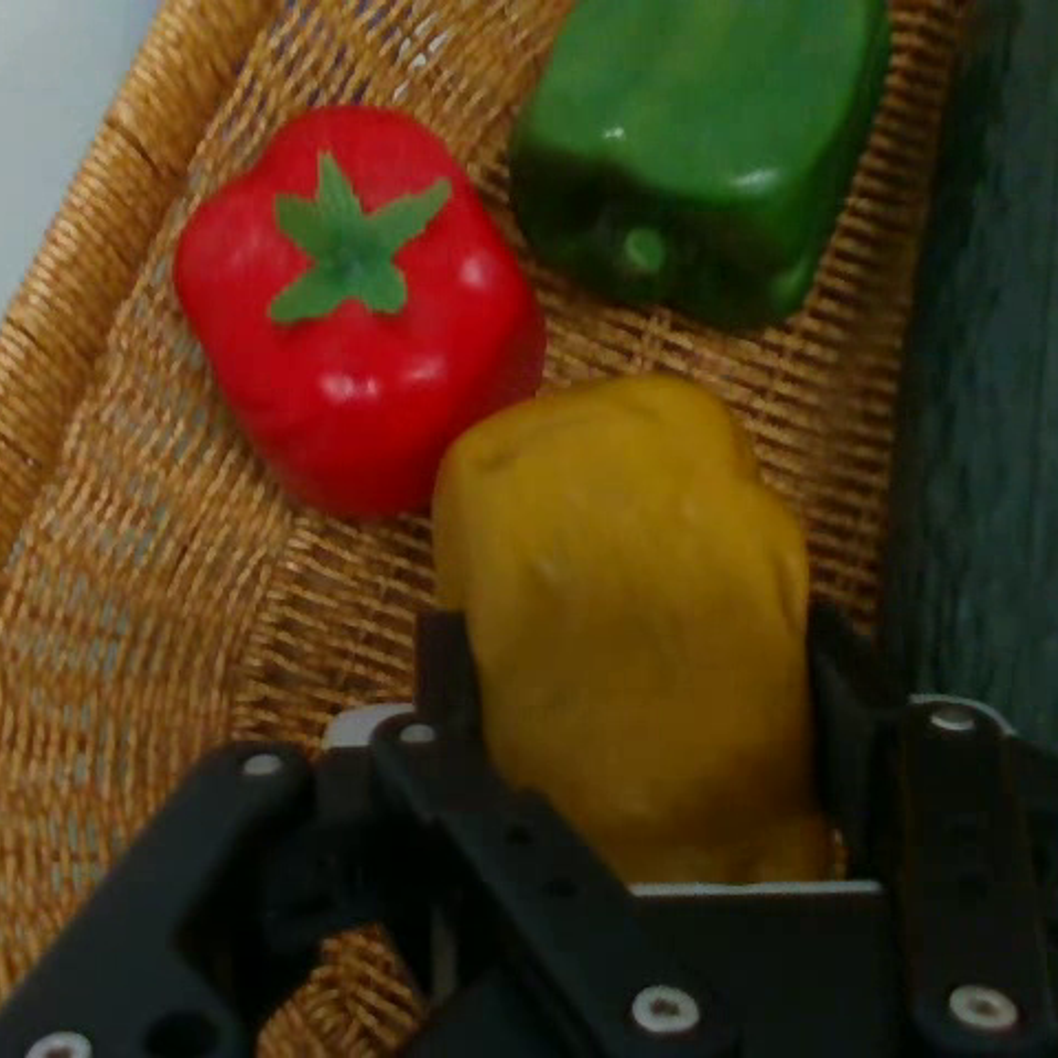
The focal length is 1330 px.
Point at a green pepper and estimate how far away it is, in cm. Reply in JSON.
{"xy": [697, 144], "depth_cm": 23.0}
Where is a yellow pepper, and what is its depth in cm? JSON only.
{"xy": [620, 598], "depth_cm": 17.1}
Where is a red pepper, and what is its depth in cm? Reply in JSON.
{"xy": [360, 309], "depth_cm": 23.8}
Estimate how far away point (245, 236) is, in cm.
24.3
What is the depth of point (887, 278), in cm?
27.9
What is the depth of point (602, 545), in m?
0.174
